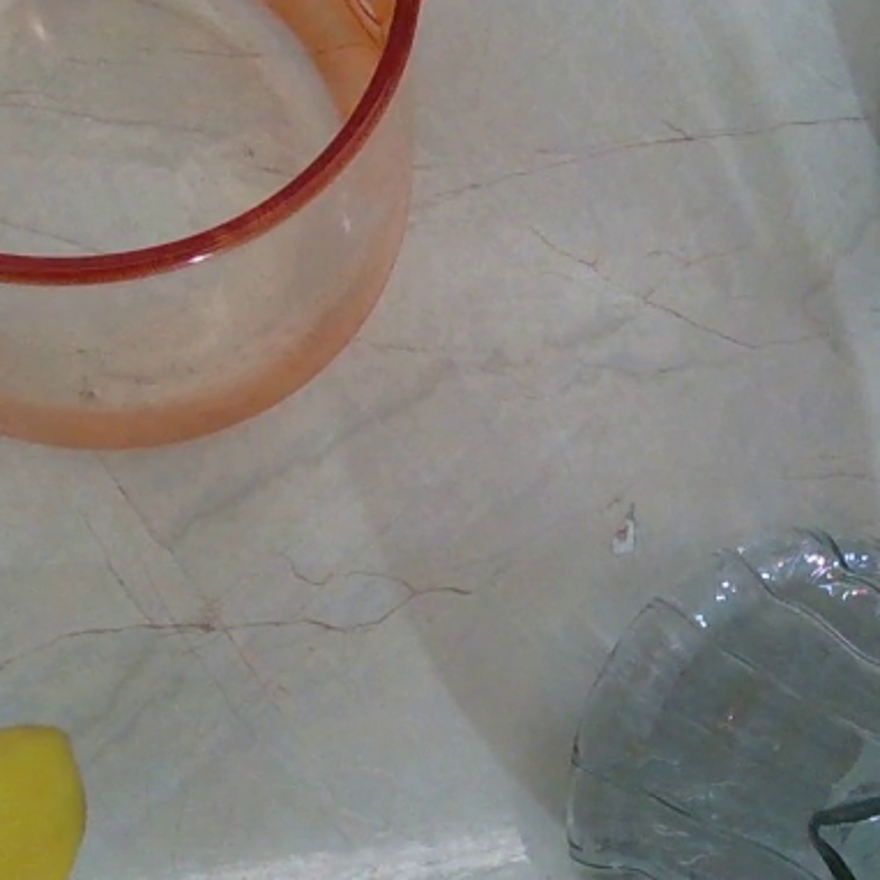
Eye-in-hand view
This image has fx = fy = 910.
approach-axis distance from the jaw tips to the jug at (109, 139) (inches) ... 4.2
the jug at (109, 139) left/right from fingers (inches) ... left by 3.0
